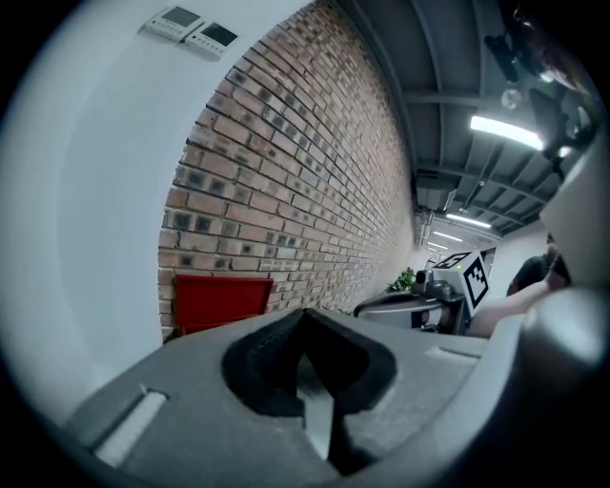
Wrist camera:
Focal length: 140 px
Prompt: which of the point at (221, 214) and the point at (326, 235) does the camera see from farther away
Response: point at (326, 235)

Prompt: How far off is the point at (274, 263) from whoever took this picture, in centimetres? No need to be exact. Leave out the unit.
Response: 62

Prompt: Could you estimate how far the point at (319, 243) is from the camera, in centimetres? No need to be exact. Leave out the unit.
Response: 82

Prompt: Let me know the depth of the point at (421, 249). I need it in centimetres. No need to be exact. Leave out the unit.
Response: 576

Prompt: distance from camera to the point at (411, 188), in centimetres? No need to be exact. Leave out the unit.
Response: 259

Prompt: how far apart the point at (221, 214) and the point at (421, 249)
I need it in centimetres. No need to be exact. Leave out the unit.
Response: 796

